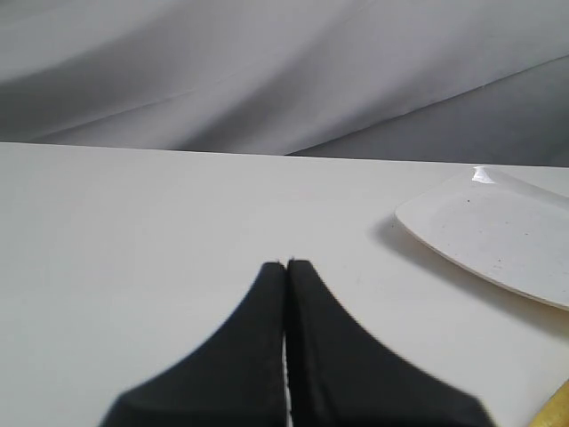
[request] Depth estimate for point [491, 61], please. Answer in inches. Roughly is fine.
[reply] 30in.
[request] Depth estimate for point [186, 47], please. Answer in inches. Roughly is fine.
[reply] 28in.
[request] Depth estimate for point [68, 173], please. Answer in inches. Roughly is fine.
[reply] 22in.
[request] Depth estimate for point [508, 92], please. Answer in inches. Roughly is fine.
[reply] 30in.
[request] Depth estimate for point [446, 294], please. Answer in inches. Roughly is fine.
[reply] 15in.
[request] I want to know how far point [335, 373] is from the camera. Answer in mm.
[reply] 64mm from the camera.
